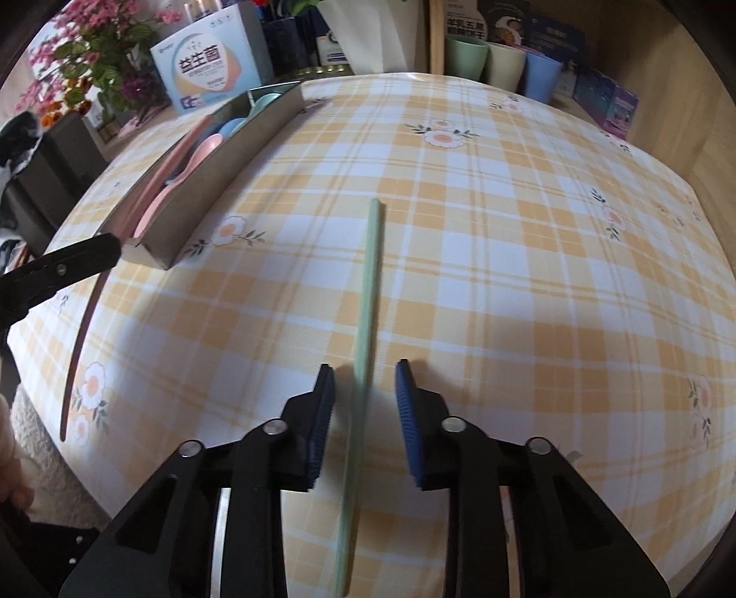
Could you estimate how far pixel (x=502, y=98) is from the camera? Answer in cm. Write numbers in words.
Twenty-eight centimetres.
What's the distance to pixel (x=252, y=412) from the camera position? Answer in cm. Write numbers in words.
Twelve centimetres.
Is pixel (x=549, y=317) less than 30 centimetres from the camera? Write 1 for yes and 0 for no.
1
please estimate depth for pixel (x=340, y=317)
Answer in cm. Write numbers in words.
Fifteen centimetres.
Can you tell how far pixel (x=335, y=342) is from the camera? Answer in cm. Write numbers in words.
Fourteen centimetres.
what is distance between pixel (x=340, y=317) and pixel (x=428, y=419)
Answer in cm. Write numbers in words.
Eight centimetres.
